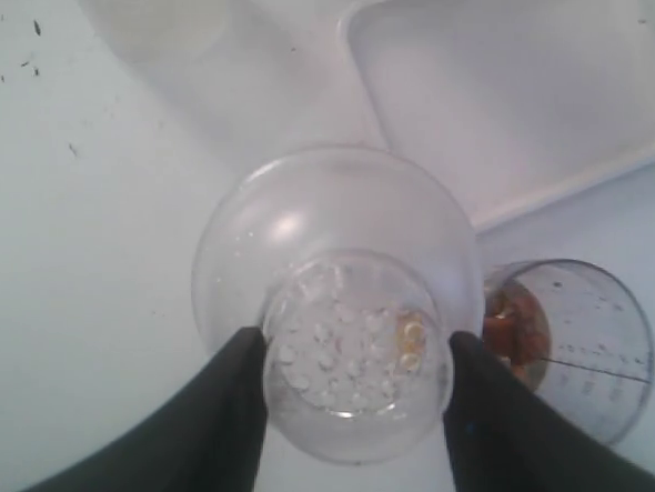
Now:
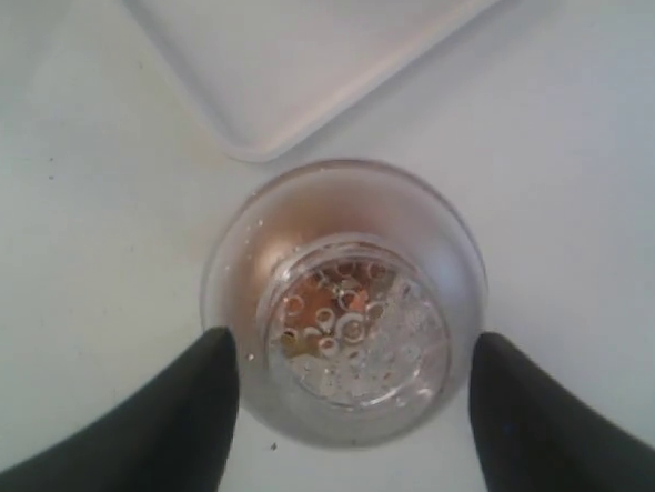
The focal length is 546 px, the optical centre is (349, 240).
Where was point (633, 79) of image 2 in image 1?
out of view
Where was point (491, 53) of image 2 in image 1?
[633, 204]
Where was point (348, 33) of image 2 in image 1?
[522, 161]
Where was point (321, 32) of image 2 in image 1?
[502, 156]
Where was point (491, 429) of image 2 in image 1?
on the gripper
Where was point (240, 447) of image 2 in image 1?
[360, 489]
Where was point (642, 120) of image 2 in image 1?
out of view
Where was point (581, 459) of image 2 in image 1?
on the gripper
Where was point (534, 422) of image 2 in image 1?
on the gripper
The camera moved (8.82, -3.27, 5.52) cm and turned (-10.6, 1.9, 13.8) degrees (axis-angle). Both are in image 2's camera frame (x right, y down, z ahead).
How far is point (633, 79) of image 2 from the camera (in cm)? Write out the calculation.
Match in image 1: out of view, so can't triangulate
Depth ≈ 37.4 cm
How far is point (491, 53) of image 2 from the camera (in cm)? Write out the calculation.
Match in image 1: (633, 204)
Lens distortion: small
With the camera's turn undone = (633, 204) rotated by (10.6, -1.9, -13.8) degrees = (592, 35)
Parallax in x = 592 − 491 = 101 px
Pixels from centre = 592 − 349 = 243 px
Depth = (focal length × move right − pixels from centre × move ahead) / parallax = (546 × 8.82 − 243 × 5.52) / 101 = (4815.72 − 1341.36) / 101 = 3474.36 / 101 = 34.4 cm
